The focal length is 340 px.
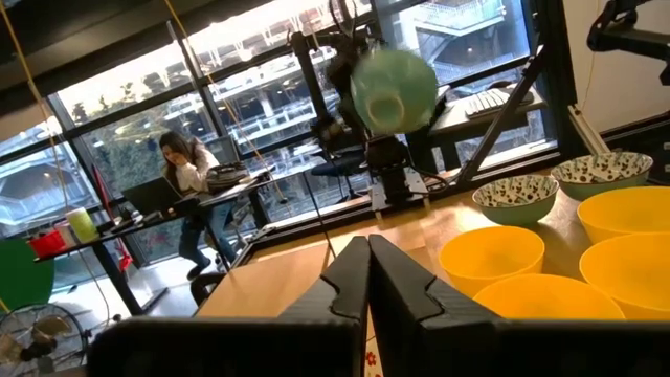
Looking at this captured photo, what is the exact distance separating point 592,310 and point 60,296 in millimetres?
4156

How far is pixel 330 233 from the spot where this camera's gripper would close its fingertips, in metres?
0.65

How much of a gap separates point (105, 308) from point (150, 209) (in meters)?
1.23

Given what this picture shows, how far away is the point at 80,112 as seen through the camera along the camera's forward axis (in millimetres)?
3131

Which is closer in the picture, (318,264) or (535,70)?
(318,264)

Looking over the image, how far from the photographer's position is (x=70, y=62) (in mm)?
2873

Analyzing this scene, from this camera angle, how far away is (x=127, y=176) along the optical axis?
328.6 centimetres

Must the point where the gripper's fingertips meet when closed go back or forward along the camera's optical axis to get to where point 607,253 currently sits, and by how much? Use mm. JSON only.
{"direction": "forward", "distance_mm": 226}

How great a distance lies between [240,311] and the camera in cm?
49.5

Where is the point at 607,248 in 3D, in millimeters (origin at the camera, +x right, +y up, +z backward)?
(271, -57, -337)

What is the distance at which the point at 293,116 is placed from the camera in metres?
3.20

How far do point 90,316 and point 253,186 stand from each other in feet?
6.28

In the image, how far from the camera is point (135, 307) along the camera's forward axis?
2617 mm

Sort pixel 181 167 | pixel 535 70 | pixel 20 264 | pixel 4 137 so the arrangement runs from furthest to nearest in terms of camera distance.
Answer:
pixel 4 137, pixel 20 264, pixel 181 167, pixel 535 70

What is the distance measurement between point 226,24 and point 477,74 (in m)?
2.27

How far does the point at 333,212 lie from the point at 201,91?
108.45 inches

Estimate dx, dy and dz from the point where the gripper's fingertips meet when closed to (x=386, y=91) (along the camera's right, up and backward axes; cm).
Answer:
(6.2, 16.8, -39.5)

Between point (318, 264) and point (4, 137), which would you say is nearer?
point (318, 264)

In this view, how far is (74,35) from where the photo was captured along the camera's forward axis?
277.6 cm

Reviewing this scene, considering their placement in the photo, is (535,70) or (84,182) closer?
(535,70)

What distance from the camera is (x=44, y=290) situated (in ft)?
8.95

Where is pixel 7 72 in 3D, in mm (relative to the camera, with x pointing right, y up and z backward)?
(-2815, 1014, -2863)

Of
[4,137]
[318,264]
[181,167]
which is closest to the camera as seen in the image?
[318,264]

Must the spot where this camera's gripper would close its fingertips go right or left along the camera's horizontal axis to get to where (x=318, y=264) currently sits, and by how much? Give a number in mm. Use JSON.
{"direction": "left", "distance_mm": 42}

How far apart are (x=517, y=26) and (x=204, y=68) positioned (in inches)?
109.59

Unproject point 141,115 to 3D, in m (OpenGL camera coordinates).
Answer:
(-1.845, 0.715, -3.157)

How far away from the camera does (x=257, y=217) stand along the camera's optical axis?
242.2 cm
